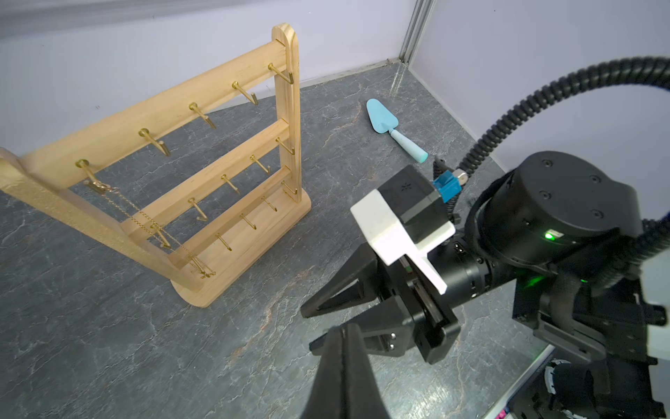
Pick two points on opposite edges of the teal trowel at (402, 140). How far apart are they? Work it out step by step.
Real size ≈ 19.3 cm
Edges: (366, 105), (424, 161)
Size in pixels = √((424 - 366)² + (161 - 105)²) = 81 px
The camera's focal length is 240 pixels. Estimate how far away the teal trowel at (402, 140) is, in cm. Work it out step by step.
Distance from the camera = focal length · real size / size in pixels = 240 · 19.3 / 81 = 57.2 cm
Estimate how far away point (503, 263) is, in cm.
17.9
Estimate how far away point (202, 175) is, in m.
0.253
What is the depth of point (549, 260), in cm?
15.5
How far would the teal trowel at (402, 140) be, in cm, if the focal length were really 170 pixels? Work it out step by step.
Distance from the camera = focal length · real size / size in pixels = 170 · 19.3 / 81 = 40.5 cm
